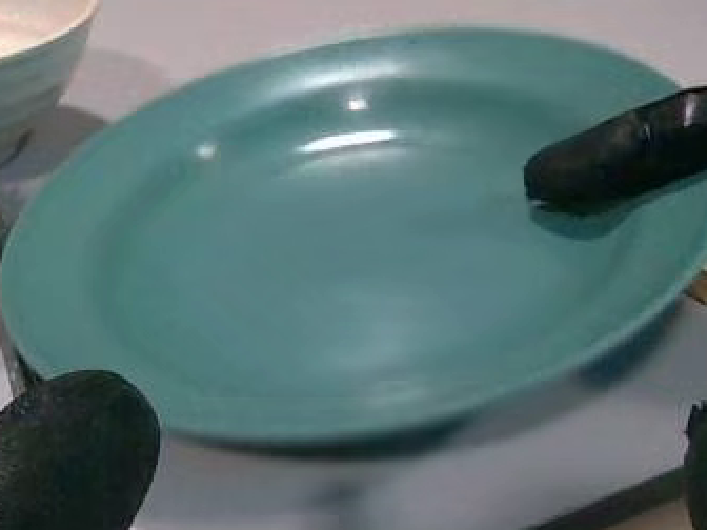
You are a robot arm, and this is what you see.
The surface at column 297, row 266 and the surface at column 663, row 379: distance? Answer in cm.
11.9 cm
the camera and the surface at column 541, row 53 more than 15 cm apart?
yes
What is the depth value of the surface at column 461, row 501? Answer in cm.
21.6 cm
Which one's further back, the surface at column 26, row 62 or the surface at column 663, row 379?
the surface at column 26, row 62
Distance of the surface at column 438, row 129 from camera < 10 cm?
no
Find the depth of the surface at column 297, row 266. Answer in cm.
28.3 cm
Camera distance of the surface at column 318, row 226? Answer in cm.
30.1 cm
